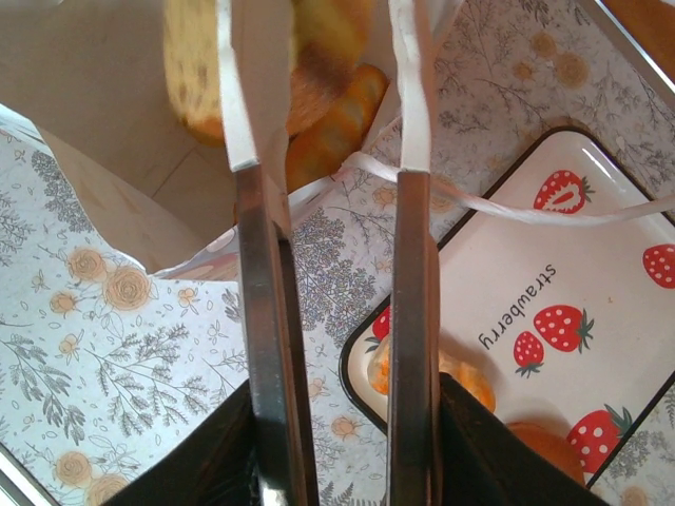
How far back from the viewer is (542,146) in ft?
1.365

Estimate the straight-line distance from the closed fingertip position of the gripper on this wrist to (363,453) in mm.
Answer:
321

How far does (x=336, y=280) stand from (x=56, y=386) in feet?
0.857

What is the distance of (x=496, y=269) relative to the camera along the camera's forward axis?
0.403 metres

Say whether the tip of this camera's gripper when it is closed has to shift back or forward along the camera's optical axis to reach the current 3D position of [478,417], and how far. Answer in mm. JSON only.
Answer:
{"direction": "back", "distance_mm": 27}

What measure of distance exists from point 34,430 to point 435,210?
16.08 inches

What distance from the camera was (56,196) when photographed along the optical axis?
0.363 meters

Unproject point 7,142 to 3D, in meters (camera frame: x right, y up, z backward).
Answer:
(-0.295, 0.102, -0.361)

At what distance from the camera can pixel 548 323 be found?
0.406 m

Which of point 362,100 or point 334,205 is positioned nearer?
point 362,100

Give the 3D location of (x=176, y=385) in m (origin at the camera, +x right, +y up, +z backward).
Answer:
(-0.145, -0.114, -0.364)

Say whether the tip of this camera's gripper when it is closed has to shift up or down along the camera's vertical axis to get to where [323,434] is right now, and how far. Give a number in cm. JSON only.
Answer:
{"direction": "down", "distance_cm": 13.1}

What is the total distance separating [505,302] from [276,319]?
0.367 m

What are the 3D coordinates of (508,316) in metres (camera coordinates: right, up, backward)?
(0.166, -0.059, -0.402)

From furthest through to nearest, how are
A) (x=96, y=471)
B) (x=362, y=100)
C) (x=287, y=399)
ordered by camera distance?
(x=96, y=471) → (x=362, y=100) → (x=287, y=399)

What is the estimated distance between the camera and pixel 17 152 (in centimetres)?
36.2

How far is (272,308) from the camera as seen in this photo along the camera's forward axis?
0.082 metres

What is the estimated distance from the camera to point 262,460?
0.244 feet

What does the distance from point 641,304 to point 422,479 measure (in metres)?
0.456

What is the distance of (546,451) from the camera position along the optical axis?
35.1 cm

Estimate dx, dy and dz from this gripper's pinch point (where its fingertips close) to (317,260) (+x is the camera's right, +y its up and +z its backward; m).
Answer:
(-0.022, 0.028, -0.291)

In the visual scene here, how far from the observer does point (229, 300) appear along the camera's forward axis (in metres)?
0.375

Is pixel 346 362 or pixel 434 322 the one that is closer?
pixel 434 322

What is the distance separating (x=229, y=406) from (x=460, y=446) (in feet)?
0.136

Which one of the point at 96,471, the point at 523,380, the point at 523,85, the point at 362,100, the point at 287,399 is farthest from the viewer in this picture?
the point at 523,85

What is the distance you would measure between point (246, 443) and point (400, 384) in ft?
0.098

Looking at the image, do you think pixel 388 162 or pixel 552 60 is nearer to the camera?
pixel 388 162
